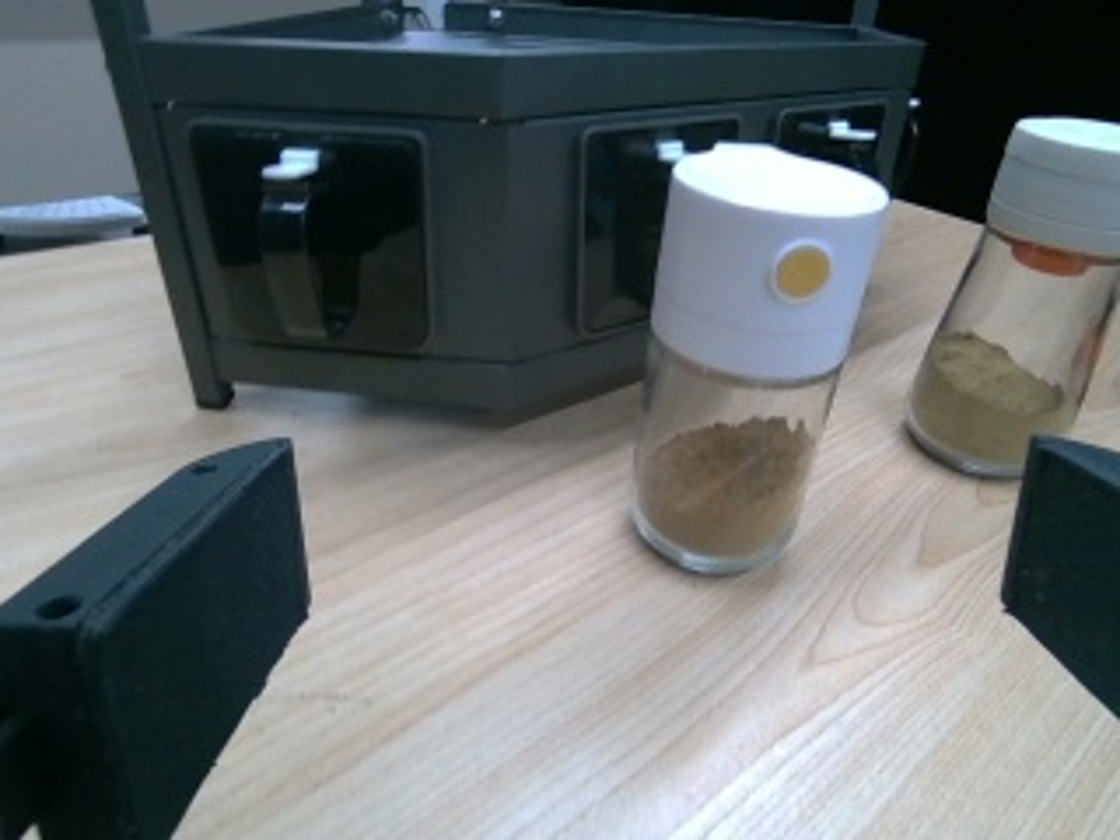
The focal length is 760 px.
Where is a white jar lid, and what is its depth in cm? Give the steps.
Position in the image: (1086, 183)
Edges: (1072, 251), (1104, 125)
Size in the image = √((1104 − 1072)² + (251 − 125)²) = 130 px
Physical size ≈ 4.5 cm
Distance from the camera = focal length × physical size / size in the image = 760 × 4.5 / 130 = 26.3 cm
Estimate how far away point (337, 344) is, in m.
0.290
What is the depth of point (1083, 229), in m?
0.256
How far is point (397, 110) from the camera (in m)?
0.246
